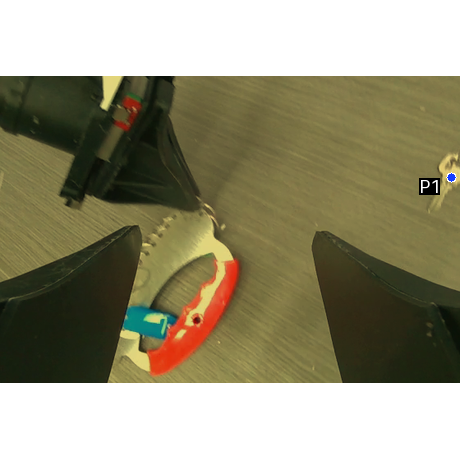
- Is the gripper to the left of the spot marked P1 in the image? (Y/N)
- Y
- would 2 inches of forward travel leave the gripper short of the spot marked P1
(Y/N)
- Y
